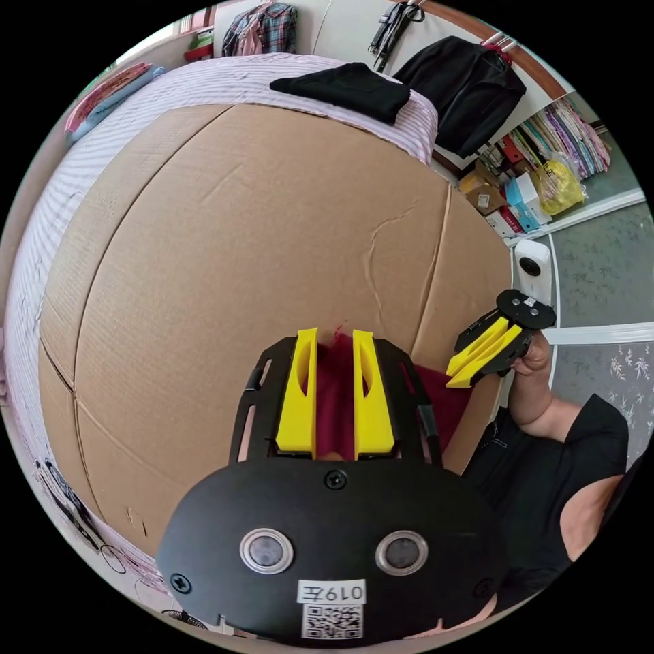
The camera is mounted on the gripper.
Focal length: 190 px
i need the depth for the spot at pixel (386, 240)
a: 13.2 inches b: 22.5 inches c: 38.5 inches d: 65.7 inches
a
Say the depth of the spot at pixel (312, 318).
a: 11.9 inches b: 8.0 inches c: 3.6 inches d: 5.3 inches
a
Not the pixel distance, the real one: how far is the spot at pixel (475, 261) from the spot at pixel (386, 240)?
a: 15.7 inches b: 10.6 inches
b
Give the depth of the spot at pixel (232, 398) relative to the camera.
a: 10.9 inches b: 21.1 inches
a
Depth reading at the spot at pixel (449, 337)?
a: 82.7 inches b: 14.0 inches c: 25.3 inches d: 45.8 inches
b
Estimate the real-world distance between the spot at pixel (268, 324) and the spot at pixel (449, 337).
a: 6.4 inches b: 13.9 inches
b
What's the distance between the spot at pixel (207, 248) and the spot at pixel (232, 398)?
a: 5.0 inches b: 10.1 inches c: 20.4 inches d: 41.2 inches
b
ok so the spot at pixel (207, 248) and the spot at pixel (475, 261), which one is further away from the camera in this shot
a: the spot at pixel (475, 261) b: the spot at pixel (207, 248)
a
